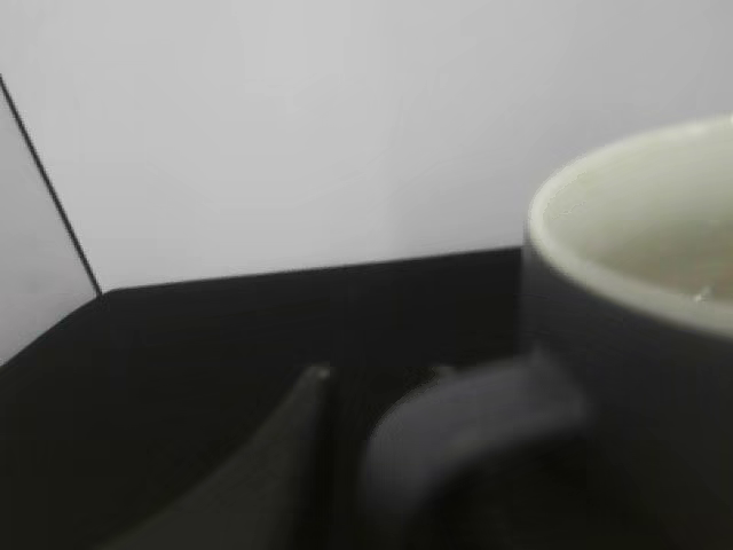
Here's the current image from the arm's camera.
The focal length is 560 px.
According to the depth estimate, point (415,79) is 41.6 cm from the camera.
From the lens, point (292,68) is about 41.6 cm away.
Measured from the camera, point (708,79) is 41.0 cm away.
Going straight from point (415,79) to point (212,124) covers 15.9 cm.
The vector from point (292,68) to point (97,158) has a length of 17.6 cm.
